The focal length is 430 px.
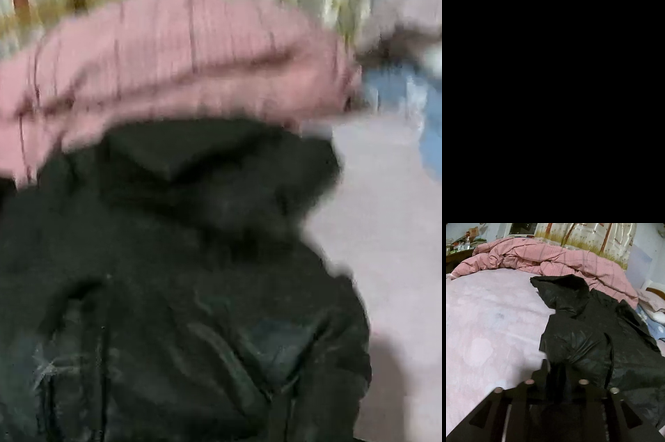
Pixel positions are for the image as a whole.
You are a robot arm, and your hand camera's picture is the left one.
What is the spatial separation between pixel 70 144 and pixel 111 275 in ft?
1.302

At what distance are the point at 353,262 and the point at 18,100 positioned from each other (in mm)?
674

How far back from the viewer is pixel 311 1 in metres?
1.118

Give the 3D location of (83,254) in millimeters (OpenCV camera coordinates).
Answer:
(-119, 25, 355)

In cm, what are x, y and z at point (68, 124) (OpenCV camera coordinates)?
(-24.9, -15.9, 64.9)

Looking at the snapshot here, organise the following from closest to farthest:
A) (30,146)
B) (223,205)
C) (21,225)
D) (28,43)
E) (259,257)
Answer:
(259,257) < (223,205) < (21,225) < (30,146) < (28,43)

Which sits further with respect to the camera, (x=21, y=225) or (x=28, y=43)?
(x=28, y=43)

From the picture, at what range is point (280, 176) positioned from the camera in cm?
37.2

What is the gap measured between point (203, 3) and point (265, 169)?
41.4 cm

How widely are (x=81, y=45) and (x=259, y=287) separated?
56.6 cm

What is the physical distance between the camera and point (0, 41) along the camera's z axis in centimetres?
123.7

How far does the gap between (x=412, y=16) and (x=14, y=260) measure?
586mm

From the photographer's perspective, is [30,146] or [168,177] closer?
[168,177]

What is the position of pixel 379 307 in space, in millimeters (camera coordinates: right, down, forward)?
(93, 50, 236)

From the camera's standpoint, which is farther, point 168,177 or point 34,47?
point 34,47

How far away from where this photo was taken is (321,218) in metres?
0.359

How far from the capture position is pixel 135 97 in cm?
61.1

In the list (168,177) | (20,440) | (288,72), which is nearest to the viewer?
(20,440)

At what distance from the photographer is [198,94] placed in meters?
0.600

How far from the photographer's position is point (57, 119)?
26.18 inches

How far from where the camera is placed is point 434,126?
18.25 inches

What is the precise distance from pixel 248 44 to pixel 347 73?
16.6 centimetres

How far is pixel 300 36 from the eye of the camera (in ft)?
1.982
